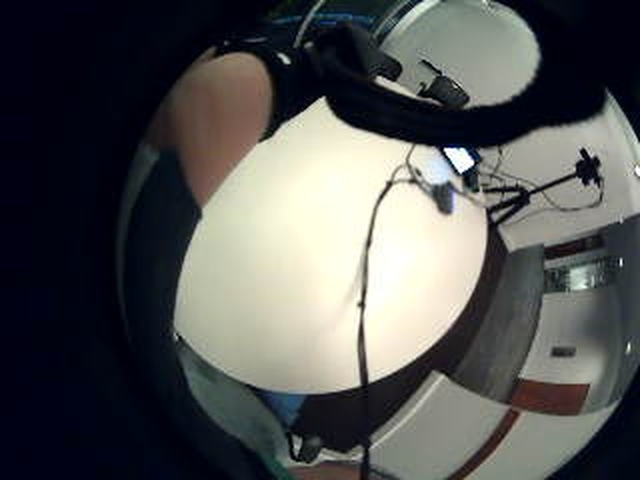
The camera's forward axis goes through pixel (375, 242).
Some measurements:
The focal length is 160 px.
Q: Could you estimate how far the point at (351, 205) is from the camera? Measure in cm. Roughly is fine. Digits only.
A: 33
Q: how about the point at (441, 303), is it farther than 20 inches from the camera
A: No
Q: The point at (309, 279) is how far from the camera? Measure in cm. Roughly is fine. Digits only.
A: 26
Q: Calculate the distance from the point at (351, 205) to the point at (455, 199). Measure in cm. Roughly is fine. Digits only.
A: 35
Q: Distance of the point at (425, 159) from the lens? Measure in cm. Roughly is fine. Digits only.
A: 47
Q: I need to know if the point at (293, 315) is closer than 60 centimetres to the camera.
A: Yes
